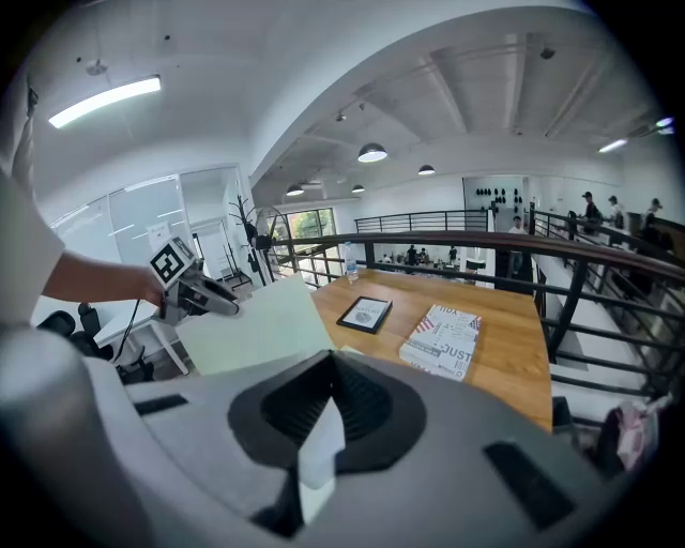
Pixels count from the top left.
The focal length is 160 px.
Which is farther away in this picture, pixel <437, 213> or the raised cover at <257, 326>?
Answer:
pixel <437, 213>
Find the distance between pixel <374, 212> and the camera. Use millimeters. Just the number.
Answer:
6923
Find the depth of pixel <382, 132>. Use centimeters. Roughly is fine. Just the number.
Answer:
353
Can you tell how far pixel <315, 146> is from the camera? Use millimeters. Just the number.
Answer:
3919
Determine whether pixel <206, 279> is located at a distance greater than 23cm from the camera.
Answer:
yes
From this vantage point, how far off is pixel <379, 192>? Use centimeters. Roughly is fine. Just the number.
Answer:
640
